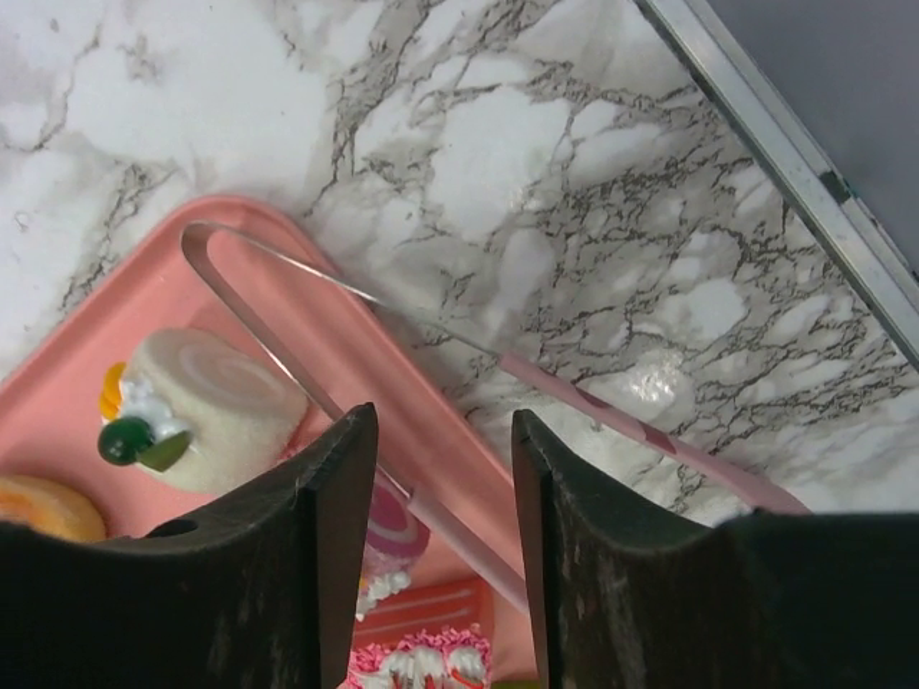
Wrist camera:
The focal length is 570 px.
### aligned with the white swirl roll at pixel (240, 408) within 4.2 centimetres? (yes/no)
No.

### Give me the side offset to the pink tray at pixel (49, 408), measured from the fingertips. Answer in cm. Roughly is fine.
Left 16 centimetres.

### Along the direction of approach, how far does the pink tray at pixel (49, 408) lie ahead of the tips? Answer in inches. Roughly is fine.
2 inches.

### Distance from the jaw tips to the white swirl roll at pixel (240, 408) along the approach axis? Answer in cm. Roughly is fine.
2 centimetres.

